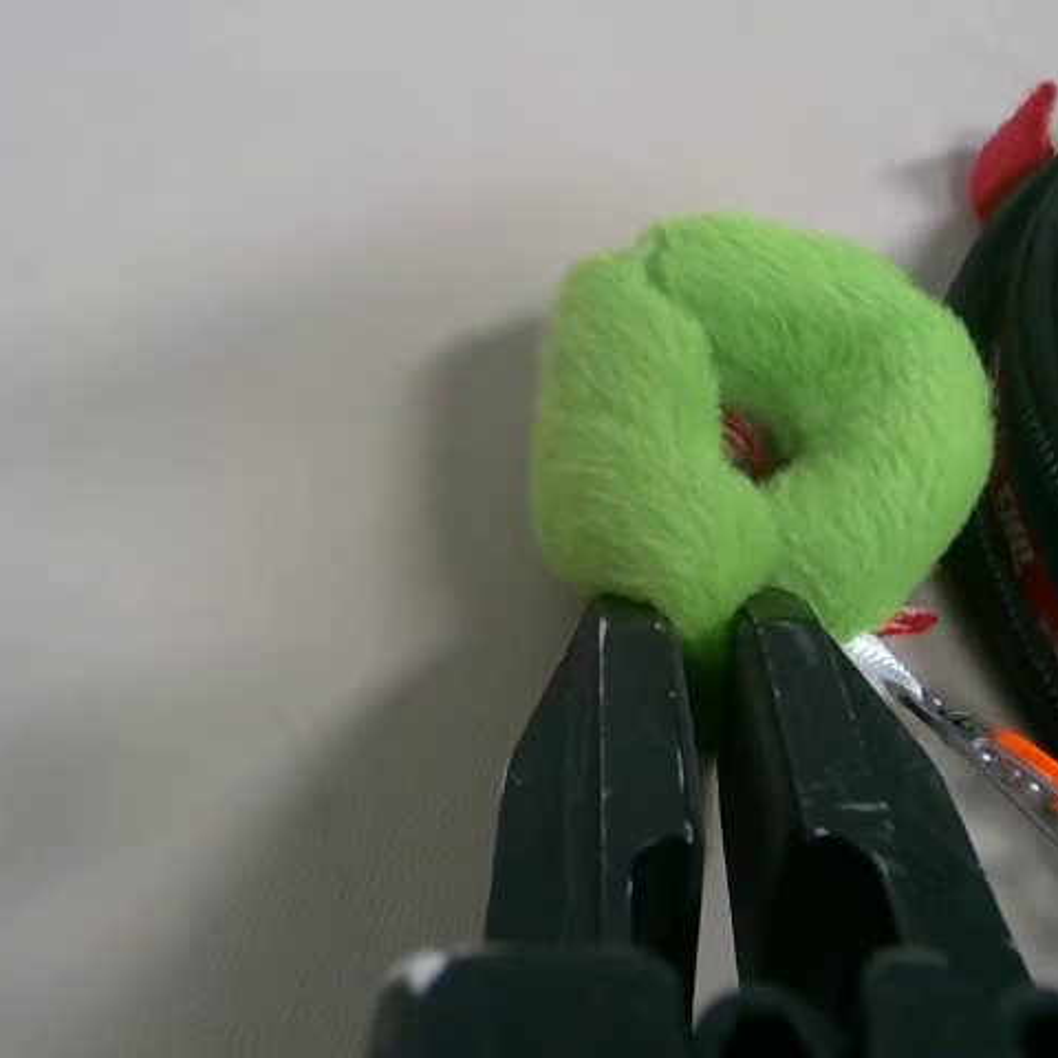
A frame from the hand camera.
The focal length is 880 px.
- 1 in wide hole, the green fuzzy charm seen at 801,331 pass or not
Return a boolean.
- False
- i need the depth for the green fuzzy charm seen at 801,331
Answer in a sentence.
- Relative to the camera, the green fuzzy charm seen at 801,331 sits at a depth of 3.9 in.
